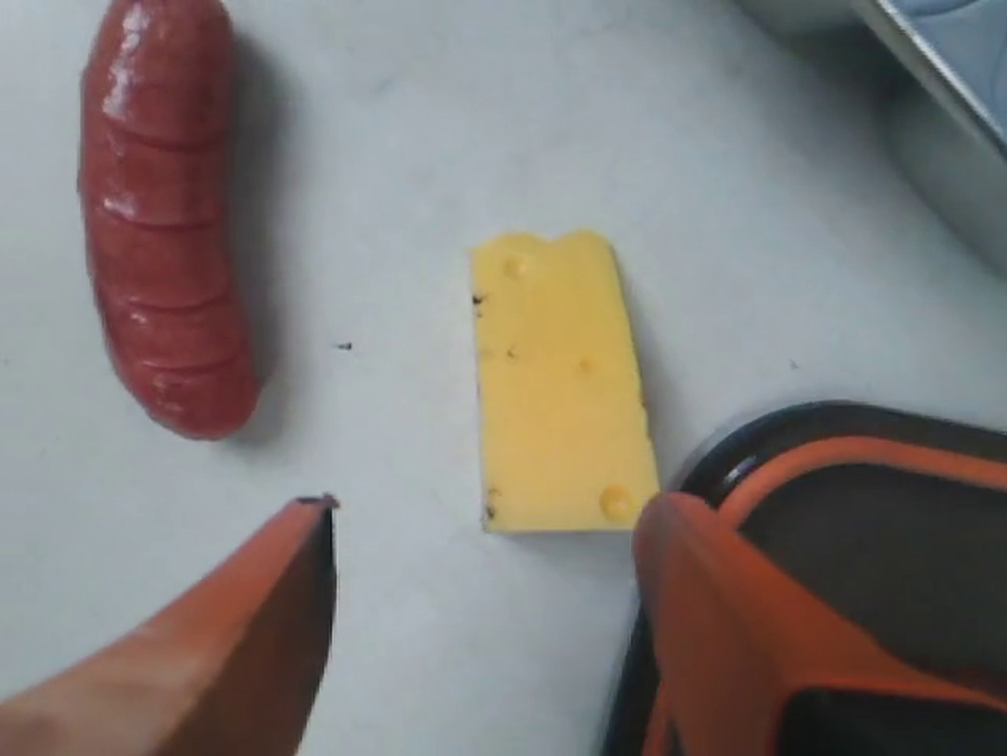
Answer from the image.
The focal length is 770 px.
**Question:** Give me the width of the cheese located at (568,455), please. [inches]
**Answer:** 1.3 inches

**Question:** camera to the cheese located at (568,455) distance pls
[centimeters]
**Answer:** 15.1 centimeters

